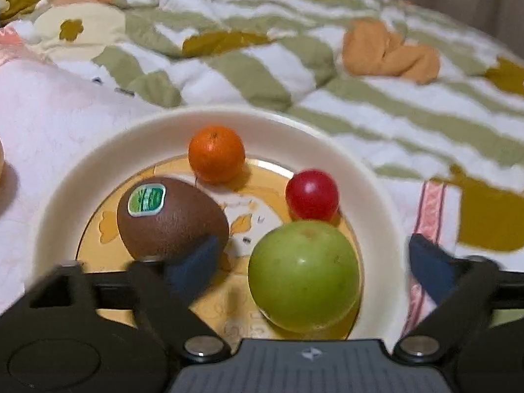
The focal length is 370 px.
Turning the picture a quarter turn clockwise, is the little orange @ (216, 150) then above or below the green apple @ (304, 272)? Above
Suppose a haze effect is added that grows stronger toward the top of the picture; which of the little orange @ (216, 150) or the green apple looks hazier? The little orange
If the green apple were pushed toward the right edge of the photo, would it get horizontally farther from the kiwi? Yes
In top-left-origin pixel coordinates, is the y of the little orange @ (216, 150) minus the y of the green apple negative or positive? Negative
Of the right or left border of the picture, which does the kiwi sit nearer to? Left
